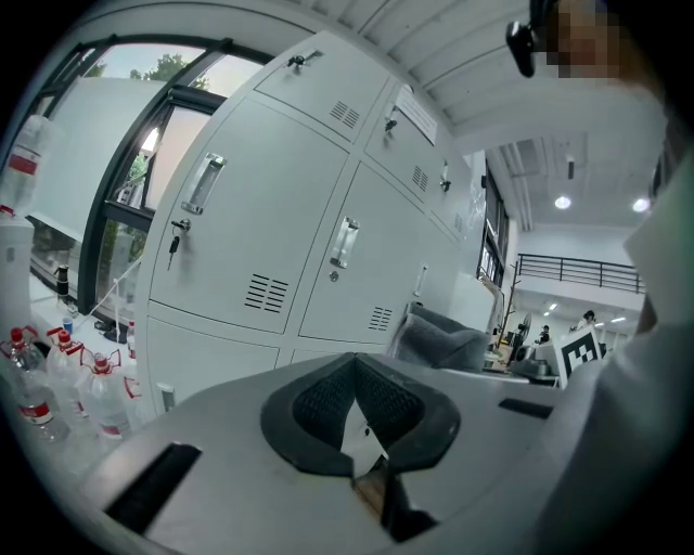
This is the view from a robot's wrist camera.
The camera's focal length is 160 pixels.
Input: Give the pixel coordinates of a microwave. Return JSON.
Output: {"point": null}
Input: Based on this photo, what's the distance between the point at x=320, y=320 and the point at x=218, y=192 in mm? Return JSON.
Output: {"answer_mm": 315}
Input: What distance separates the locker doors seen at x=260, y=218 from the camera in mm? Return JSON.
Output: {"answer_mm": 261}
